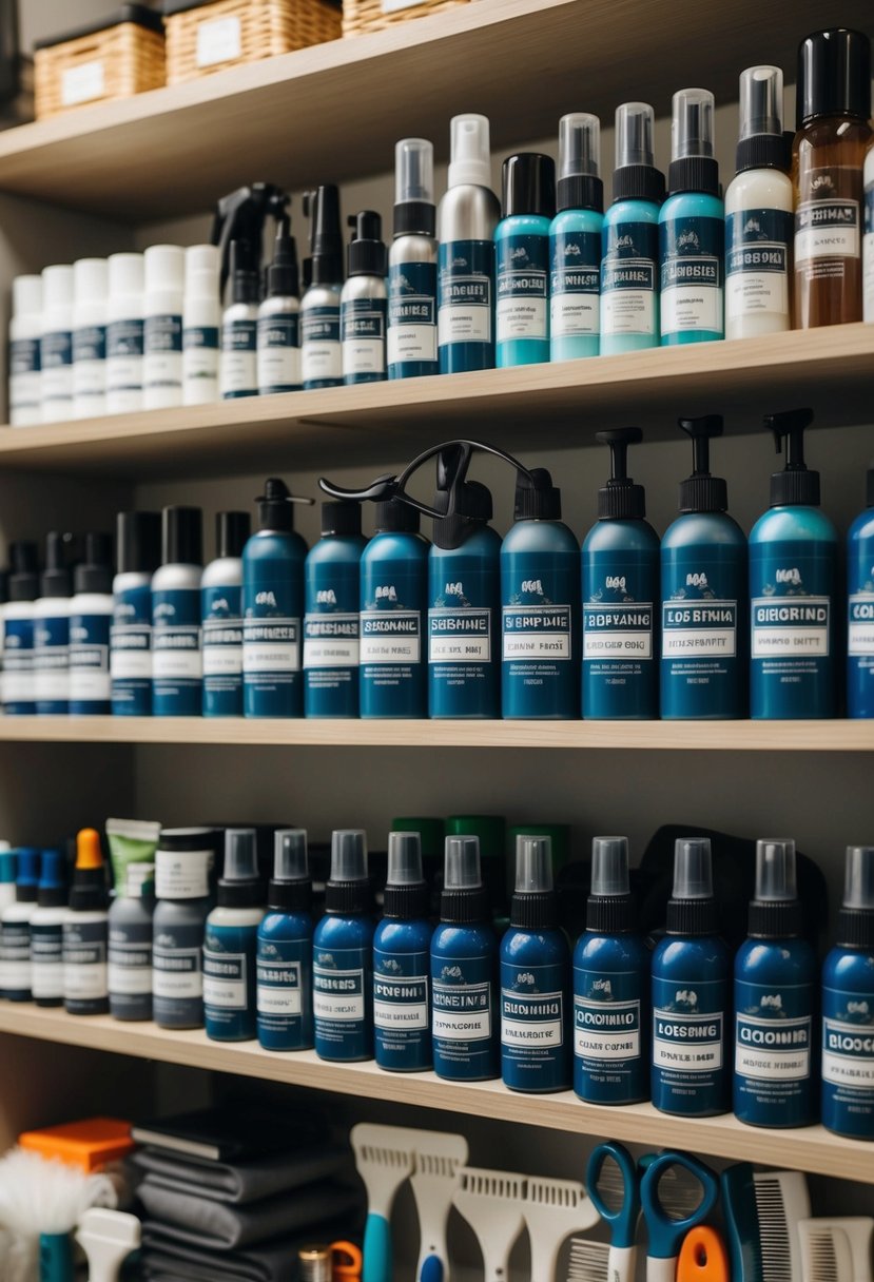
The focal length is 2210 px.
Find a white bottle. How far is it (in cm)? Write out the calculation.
Location: (759, 213)
Edges: (754, 336), (764, 66)
Size in pixels = √((764 - 754)² + (336 - 66)²) = 270 px
Physical size ≈ 18.4 cm
Distance from the camera = focal length × physical size / size in pixels = 2210 × 18.4 / 270 = 150.6 cm
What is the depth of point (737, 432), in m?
1.72
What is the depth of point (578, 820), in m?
1.80
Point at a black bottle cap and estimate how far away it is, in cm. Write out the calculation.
Location: (834, 76)
Edges: (824, 114), (845, 27)
Size in pixels = √((845 - 824)² + (114 - 27)²) = 89 px
Physical size ≈ 6.0 cm
Distance from the camera = focal length × physical size / size in pixels = 2210 × 6.0 / 89 = 149.0 cm
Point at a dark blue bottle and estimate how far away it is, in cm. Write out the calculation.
Location: (702, 594)
Edges: (702, 719), (705, 416)
Size in pixels = √((705 - 702)² + (719 - 416)²) = 303 px
Physical size ≈ 20.9 cm
Distance from the camera = focal length × physical size / size in pixels = 2210 × 20.9 / 303 = 152.4 cm
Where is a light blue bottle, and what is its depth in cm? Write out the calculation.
Location: (794, 588)
Edges: (794, 411), (794, 717)
Size in pixels = 717 - 411 = 306 px
Physical size ≈ 20.6 cm
Distance from the camera = focal length × physical size / size in pixels = 2210 × 20.6 / 306 = 148.8 cm
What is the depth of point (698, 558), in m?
1.52
